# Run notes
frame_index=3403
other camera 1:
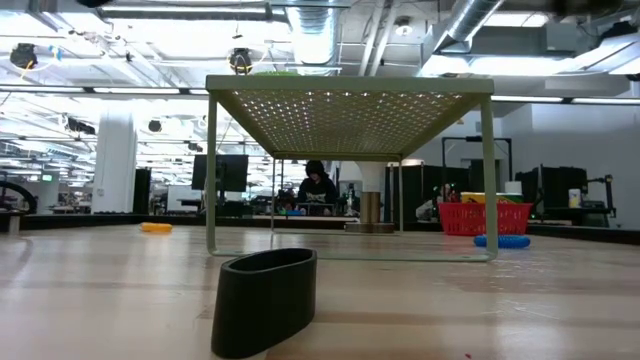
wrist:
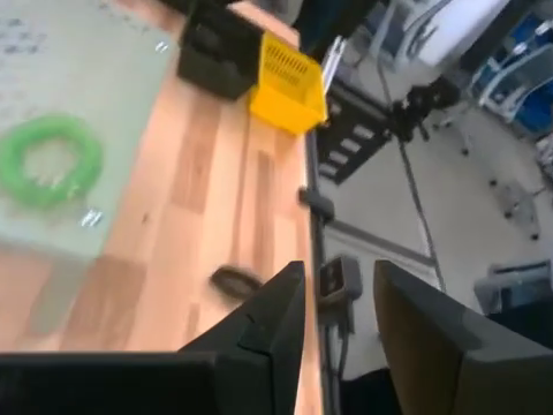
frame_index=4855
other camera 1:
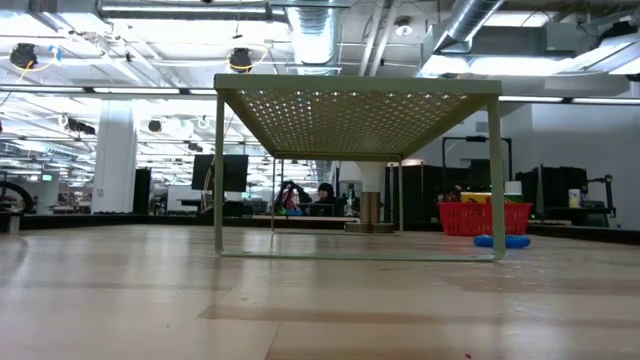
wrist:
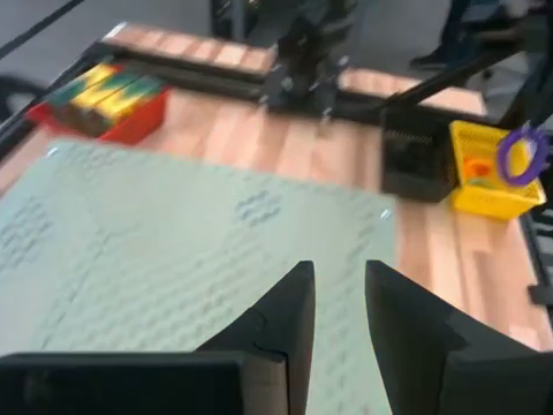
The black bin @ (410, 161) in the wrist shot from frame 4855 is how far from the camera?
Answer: 0.57 metres
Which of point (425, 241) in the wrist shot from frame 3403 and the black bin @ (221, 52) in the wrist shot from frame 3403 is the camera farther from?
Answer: point (425, 241) in the wrist shot from frame 3403
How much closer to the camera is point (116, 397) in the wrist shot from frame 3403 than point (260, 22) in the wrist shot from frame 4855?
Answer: 2.43 metres
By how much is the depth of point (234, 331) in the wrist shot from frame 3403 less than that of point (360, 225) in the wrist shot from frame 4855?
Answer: 0.25 metres
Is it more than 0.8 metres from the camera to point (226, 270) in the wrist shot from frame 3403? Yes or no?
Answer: no
